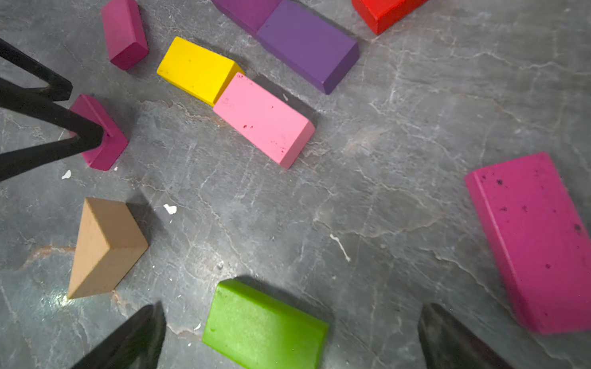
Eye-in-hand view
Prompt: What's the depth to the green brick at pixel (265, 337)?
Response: about 0.135 metres

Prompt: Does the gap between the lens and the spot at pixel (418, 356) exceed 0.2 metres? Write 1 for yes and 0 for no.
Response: 0

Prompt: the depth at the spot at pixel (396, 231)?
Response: about 0.137 metres

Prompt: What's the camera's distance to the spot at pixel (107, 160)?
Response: about 0.202 metres

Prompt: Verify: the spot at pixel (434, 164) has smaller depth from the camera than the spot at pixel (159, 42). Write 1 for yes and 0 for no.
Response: 1

